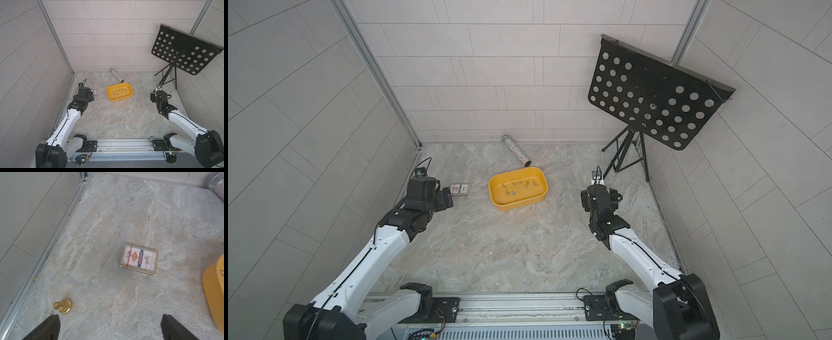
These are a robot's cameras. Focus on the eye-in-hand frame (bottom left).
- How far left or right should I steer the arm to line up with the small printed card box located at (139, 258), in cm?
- Maybe 6.7cm right.
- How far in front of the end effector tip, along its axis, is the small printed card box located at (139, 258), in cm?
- 17.8cm.
